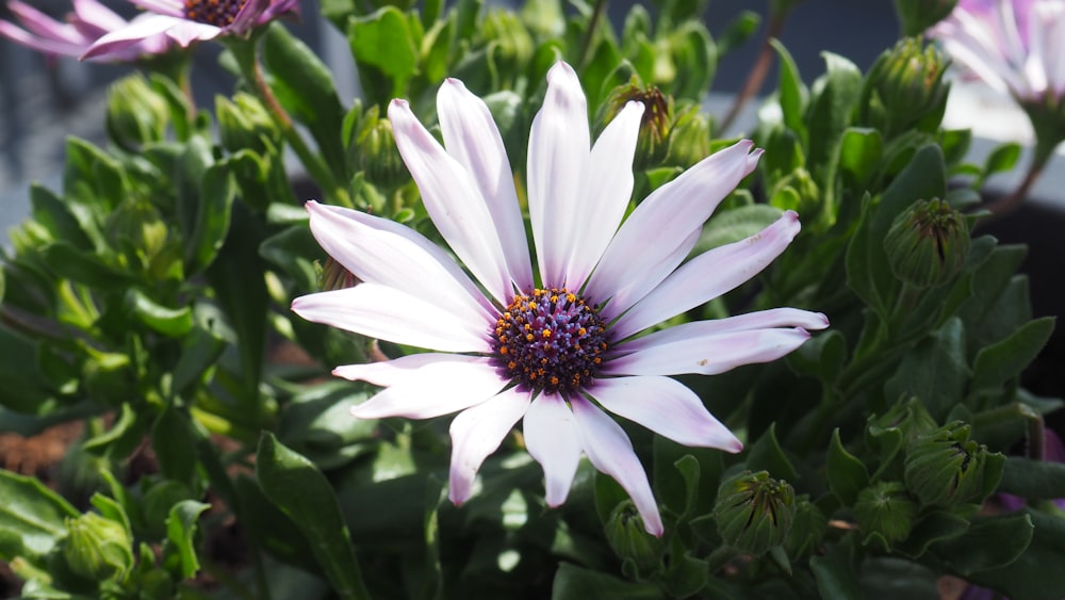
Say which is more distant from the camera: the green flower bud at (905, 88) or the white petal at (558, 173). The green flower bud.
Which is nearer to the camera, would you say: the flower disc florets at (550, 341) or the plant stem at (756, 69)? The flower disc florets.
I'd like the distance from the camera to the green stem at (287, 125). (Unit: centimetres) 23.8 cm.
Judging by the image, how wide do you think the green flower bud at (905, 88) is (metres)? 0.011 m.
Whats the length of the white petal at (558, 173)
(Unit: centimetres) 2.5 cm.
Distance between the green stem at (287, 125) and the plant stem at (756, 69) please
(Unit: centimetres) 10.2 cm.
